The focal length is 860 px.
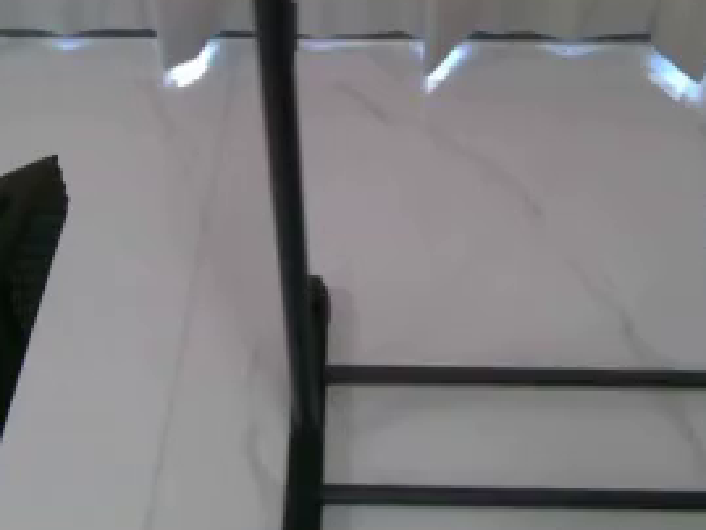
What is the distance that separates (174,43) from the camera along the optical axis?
128.3 cm

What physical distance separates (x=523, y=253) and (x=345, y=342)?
26.6cm

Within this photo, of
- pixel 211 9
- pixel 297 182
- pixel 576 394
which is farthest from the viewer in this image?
pixel 211 9

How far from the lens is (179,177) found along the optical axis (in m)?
1.167

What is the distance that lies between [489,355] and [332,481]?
23.6 cm

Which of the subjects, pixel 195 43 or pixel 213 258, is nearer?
pixel 213 258

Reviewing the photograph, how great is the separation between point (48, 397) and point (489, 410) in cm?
48.0

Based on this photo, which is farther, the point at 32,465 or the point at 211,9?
the point at 211,9

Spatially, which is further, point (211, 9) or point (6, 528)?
point (211, 9)

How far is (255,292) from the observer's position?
1.036m

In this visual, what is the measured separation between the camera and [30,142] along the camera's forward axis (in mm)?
1178

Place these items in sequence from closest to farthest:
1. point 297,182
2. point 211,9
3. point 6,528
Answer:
1. point 297,182
2. point 6,528
3. point 211,9

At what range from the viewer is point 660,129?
4.105ft

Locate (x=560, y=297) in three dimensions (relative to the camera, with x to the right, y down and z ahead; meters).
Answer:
(0.249, 0.037, 1.039)

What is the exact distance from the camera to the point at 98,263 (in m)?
1.057

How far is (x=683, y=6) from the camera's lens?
1.263 metres

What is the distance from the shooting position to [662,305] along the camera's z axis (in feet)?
3.388

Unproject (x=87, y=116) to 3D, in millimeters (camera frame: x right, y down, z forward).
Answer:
(-398, -224, 1249)

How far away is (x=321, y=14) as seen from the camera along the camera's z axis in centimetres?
133.4

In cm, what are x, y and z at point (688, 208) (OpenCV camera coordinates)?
(44.5, -7.7, 114.1)

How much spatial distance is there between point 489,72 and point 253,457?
746 mm

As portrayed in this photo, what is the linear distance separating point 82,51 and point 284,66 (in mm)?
985

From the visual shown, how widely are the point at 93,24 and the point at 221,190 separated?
42.9 centimetres
